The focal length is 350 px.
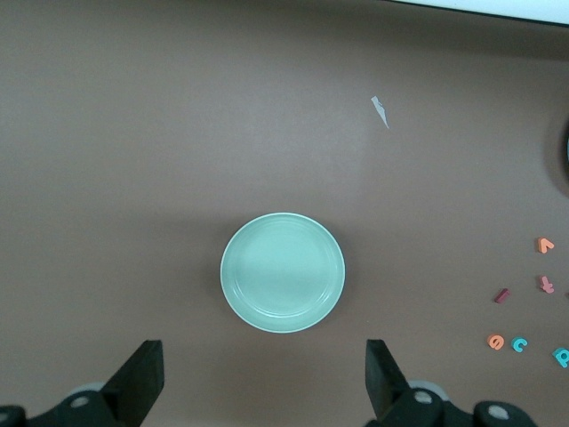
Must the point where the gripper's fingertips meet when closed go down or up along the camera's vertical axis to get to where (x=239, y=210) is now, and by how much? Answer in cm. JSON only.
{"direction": "up", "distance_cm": 7.3}

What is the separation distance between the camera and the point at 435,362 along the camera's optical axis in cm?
60.0

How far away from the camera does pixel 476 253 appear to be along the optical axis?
0.578 m

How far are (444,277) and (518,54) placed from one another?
373mm

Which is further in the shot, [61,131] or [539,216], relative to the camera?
[539,216]

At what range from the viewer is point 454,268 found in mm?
579

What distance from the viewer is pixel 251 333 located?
0.581 meters

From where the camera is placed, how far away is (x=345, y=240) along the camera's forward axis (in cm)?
56.6

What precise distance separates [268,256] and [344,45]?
0.349 meters

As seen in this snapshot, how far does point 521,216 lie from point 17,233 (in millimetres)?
824

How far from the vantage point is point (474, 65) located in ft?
1.763

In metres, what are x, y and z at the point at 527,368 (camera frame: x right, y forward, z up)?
(0.429, 0.609, -0.270)

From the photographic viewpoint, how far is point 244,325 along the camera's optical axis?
57.8 cm

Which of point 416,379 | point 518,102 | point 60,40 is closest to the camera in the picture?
point 60,40

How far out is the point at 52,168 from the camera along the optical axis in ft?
1.752

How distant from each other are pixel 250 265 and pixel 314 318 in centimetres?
13.4

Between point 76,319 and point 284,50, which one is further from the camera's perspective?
point 76,319

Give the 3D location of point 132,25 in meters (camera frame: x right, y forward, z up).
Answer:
(-0.233, 0.512, 0.288)

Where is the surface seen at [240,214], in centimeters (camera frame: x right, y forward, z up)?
(-7.5, 55.4, 0.4)

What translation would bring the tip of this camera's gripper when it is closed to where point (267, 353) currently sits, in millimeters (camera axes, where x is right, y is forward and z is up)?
(-24, 422, -170)

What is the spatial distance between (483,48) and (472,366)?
534mm

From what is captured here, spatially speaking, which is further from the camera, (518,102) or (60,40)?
(518,102)

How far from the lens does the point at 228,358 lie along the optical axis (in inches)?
23.03

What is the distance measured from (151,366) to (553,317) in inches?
27.76

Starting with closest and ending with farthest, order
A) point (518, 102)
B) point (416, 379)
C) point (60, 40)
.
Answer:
point (60, 40) < point (518, 102) < point (416, 379)

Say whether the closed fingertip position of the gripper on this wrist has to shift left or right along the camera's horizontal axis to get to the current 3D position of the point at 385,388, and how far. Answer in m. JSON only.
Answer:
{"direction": "right", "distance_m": 0.044}

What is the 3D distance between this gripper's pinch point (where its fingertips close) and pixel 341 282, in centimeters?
40.0
